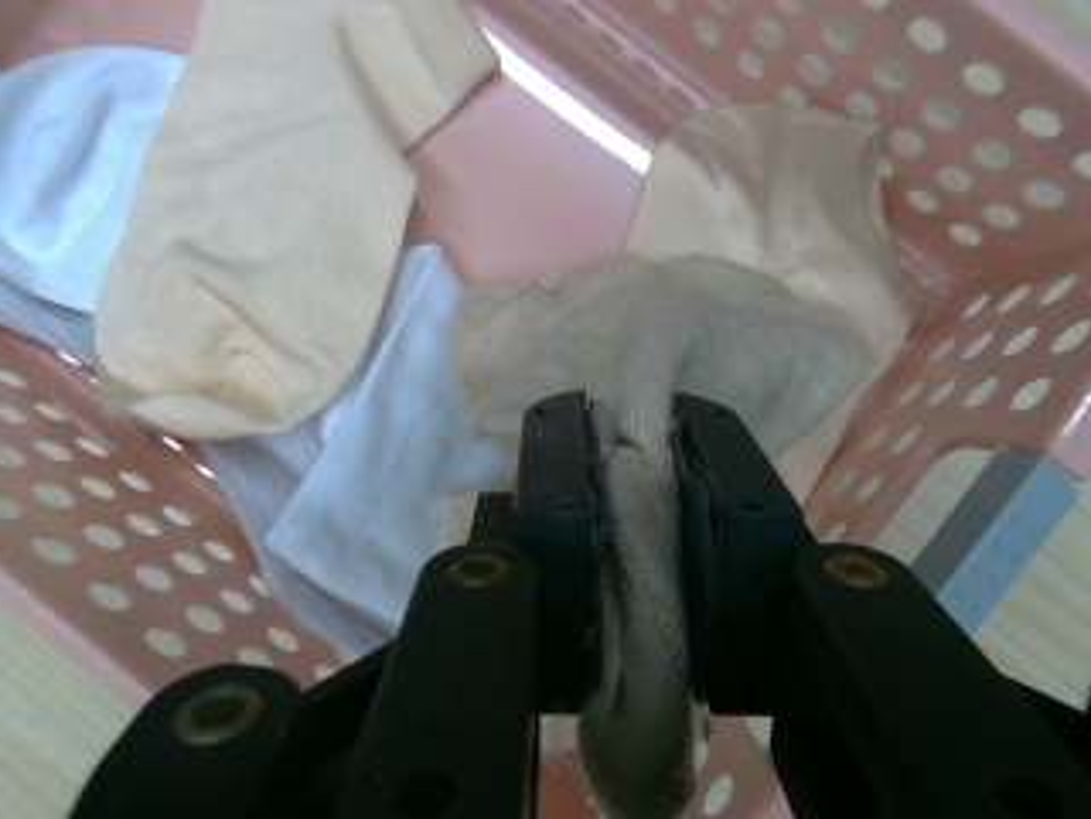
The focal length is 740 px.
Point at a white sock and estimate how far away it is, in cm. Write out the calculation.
Position in the image: (49, 155)
Edge pixels: (3, 275), (82, 49)
Apparent span = √((82 - 3)² + (275 - 49)²) = 239 px
Real span ≈ 7.0 cm
Distance = focal length · real span / apparent span = 740 · 7.0 / 239 = 21.7 cm
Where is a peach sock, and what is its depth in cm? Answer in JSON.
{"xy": [264, 220], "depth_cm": 20.3}
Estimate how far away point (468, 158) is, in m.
0.223
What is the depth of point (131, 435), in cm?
21.5
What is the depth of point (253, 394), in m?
0.196
